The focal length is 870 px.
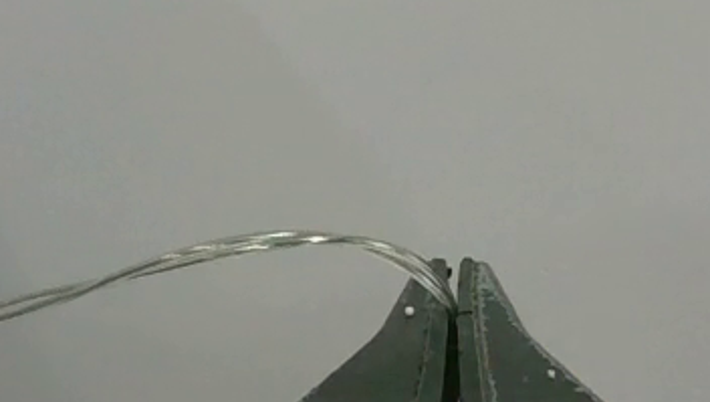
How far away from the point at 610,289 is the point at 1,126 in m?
0.380

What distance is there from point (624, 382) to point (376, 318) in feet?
0.496

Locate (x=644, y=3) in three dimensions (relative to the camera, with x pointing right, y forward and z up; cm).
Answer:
(15.7, 45.5, 10.7)

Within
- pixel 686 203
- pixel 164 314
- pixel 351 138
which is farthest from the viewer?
pixel 164 314

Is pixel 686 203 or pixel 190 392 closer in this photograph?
pixel 686 203

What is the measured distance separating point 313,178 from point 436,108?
0.277 feet

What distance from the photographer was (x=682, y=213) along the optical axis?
0.471 meters

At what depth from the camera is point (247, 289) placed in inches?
21.34

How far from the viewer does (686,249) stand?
474mm

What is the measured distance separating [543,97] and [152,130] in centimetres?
23.3

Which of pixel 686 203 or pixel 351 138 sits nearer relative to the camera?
pixel 686 203

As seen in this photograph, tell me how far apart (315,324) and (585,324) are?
0.530 feet

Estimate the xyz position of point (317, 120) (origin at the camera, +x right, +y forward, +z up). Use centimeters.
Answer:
(-2.0, 51.2, 4.7)

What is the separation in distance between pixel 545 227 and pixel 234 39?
0.210m

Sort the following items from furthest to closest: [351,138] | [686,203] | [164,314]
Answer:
[164,314], [351,138], [686,203]

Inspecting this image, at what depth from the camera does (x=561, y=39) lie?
0.469m

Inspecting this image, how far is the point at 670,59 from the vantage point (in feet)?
1.499

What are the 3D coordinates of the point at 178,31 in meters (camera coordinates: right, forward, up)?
(-0.101, 0.522, 0.099)

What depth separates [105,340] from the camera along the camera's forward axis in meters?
0.570

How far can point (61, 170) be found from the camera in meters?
0.556

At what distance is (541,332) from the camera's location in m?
0.504

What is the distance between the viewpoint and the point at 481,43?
48.1 centimetres

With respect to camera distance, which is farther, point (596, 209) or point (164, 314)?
point (164, 314)
